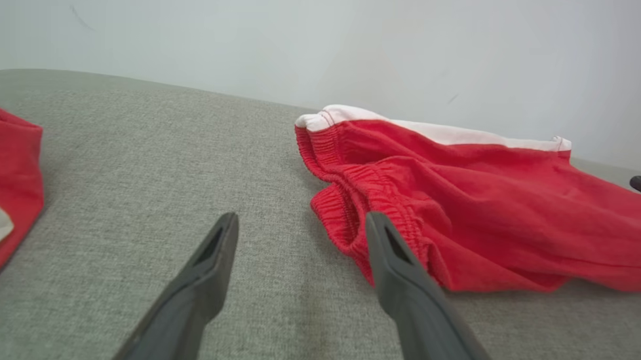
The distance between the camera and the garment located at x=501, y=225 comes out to 164 millimetres.
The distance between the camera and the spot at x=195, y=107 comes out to 277 millimetres.
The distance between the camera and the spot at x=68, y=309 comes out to 114 millimetres.
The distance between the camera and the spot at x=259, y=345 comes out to 123 millimetres.
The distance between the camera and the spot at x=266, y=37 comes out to 471 millimetres.
